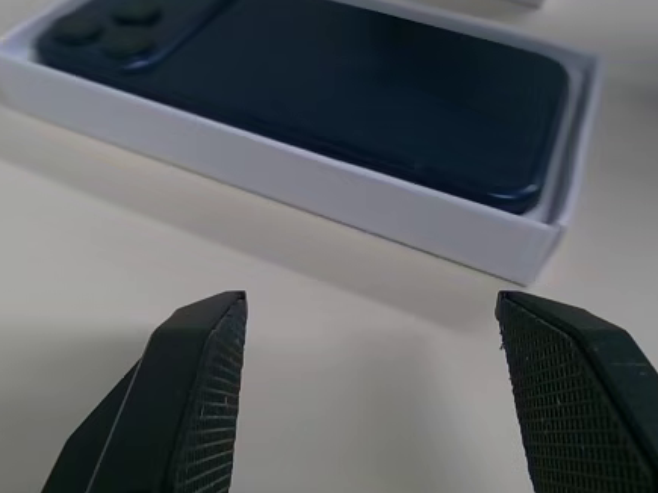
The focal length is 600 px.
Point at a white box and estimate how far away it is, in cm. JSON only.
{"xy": [507, 245], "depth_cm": 13.9}
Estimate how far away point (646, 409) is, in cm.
6.4
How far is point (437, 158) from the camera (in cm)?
14.7
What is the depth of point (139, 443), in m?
0.062
